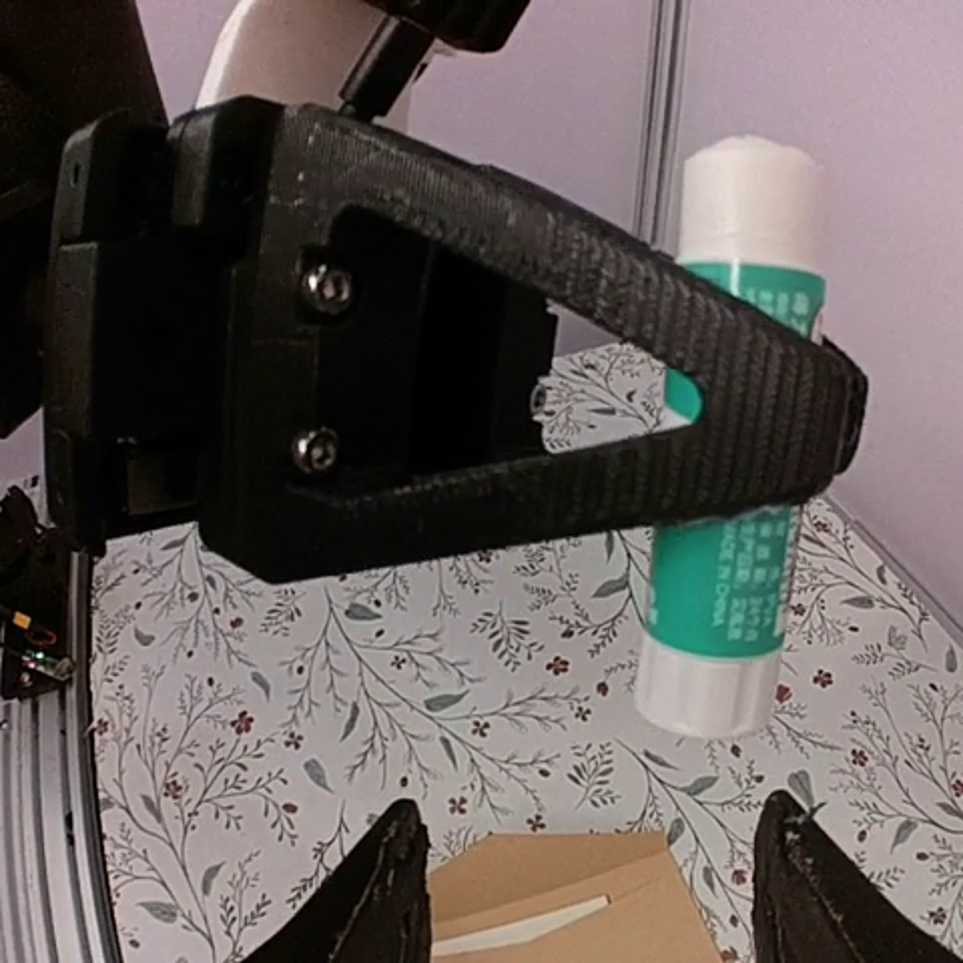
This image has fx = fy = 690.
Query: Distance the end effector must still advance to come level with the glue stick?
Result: Approx. 0.016 m
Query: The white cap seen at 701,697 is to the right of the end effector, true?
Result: Yes
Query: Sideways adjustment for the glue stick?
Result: Right by 0.018 m
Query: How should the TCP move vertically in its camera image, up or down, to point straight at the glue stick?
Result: Up
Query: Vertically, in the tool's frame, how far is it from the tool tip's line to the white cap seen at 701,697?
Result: Up by 0.027 m
